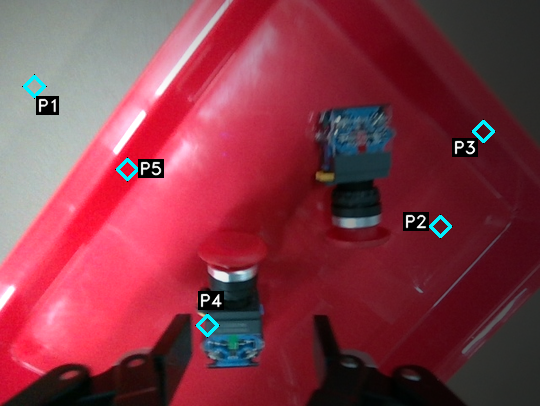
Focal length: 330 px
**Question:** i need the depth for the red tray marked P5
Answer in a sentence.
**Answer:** From the lens, the red tray marked P5 is about 18.2 cm away.

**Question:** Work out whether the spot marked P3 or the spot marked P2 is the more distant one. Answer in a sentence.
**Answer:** Of the spot marked P3 and the spot marked P2, the one with the larger depth is the spot marked P2.

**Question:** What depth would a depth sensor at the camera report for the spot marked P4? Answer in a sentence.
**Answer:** In camera coordinates, the spot marked P4 has a depth of 18.3 cm.

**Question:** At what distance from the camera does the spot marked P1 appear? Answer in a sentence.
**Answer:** The distance between the lens and the spot marked P1 is 17.5 cm.

